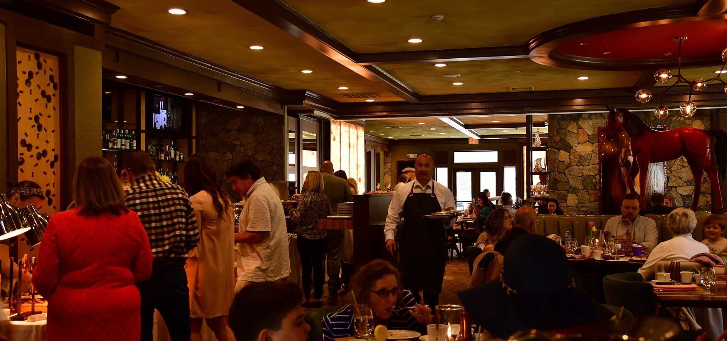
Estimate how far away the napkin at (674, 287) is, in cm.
393.2
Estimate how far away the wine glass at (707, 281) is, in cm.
393.8
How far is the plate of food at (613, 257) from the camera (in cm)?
561.3
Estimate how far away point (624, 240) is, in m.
5.871
